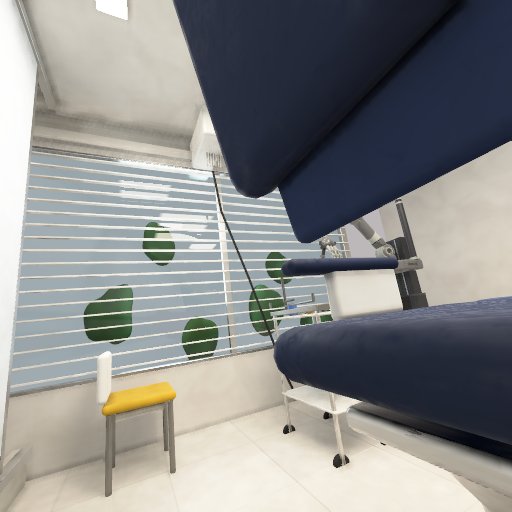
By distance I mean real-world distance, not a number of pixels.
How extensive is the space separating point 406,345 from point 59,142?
3.121 m

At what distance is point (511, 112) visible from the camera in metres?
0.284

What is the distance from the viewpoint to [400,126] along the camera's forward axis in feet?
1.259

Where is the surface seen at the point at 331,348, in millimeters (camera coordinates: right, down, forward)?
(134, 165, 463)

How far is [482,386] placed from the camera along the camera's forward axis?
0.849 ft

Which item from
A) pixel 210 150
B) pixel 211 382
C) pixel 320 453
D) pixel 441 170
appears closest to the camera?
pixel 441 170

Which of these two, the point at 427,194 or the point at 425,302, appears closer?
the point at 425,302

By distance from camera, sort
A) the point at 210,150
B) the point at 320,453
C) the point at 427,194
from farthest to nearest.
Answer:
1. the point at 427,194
2. the point at 210,150
3. the point at 320,453

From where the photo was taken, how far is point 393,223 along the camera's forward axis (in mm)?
4305

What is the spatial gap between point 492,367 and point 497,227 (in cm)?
389.1

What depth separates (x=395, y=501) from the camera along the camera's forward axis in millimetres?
1188

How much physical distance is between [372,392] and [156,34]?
2.553 meters

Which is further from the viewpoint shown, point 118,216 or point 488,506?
point 118,216

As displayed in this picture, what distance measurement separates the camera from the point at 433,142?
0.352m

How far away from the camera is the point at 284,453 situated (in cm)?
171.9

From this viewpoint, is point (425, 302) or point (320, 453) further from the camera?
point (425, 302)

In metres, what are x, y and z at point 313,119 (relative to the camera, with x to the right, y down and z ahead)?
(0.099, -0.235, 0.448)

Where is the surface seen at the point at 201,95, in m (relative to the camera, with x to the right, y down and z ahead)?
(-0.517, -1.524, 2.470)

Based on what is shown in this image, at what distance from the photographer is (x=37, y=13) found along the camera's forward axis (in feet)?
5.604

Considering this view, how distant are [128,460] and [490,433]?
2385 millimetres

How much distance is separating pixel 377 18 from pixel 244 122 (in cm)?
31.4

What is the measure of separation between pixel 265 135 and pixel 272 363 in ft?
8.535

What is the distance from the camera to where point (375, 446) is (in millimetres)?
1666
